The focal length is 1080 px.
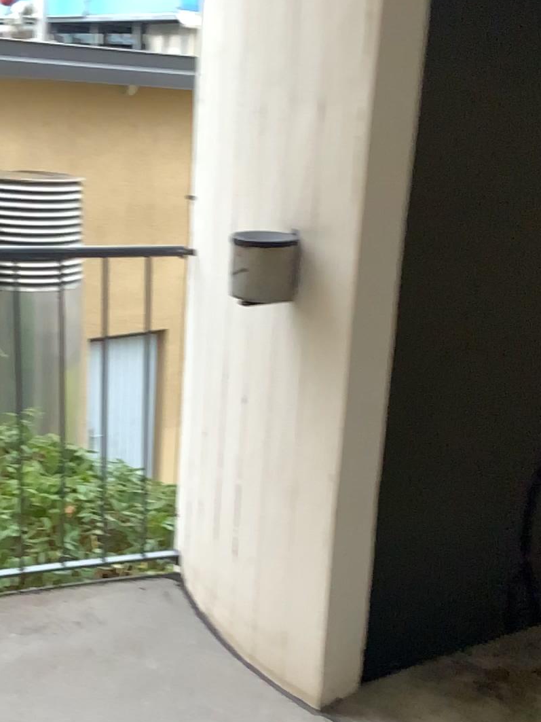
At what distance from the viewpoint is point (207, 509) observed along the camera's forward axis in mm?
3009

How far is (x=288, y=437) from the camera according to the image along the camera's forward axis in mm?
2611

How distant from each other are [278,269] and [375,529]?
2.50 metres

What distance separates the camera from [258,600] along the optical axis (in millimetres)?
2786

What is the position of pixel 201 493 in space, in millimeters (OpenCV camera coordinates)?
(-193, 375, 3035)

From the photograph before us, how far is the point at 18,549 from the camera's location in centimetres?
318

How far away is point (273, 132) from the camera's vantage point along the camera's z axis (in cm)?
256

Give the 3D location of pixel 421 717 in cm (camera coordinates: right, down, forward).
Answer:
(38, 89, 267)

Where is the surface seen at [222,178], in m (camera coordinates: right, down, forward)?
(-0.12, -0.47, 2.82)

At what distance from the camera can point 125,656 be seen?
2.83 metres

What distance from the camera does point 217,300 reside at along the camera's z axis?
2909mm

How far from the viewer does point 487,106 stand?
15.3 ft

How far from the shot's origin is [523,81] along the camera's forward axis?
4650 millimetres
